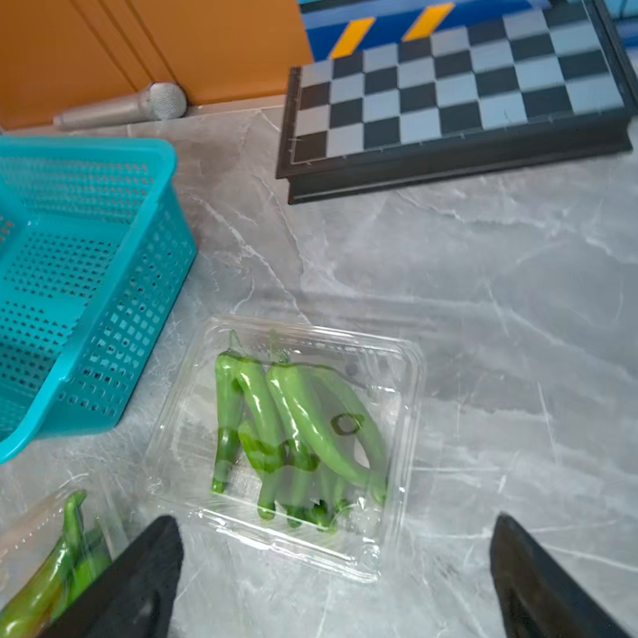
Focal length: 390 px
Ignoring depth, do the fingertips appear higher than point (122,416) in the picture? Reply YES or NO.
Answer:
NO.
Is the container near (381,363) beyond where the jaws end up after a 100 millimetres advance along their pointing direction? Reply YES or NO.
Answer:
YES
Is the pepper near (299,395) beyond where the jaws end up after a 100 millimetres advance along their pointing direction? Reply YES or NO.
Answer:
YES
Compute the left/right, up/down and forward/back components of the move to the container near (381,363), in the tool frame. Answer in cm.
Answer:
Move 3.8 centimetres to the right, 9.0 centimetres down and 20.8 centimetres forward.
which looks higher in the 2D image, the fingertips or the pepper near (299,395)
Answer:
The pepper near (299,395) is higher in the 2D image.
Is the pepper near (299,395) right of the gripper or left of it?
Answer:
That's left.
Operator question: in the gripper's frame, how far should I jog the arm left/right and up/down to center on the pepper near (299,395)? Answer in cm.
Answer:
Aligning the claw with the pepper near (299,395) in the gripper's own frame takes 2.4 centimetres to the left and 7.4 centimetres down.
